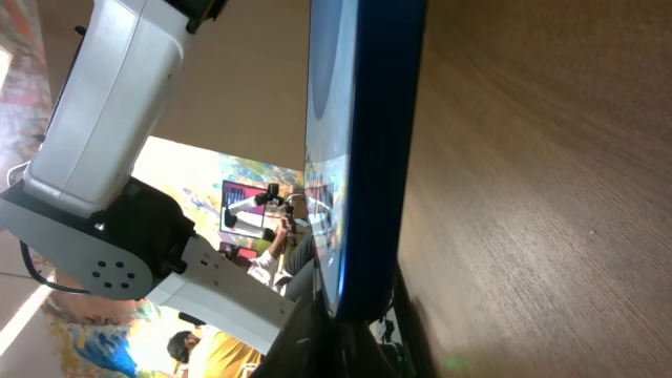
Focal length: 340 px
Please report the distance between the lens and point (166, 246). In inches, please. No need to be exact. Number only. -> 12
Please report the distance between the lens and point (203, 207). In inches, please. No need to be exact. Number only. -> 117
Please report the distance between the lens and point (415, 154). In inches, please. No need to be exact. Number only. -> 24
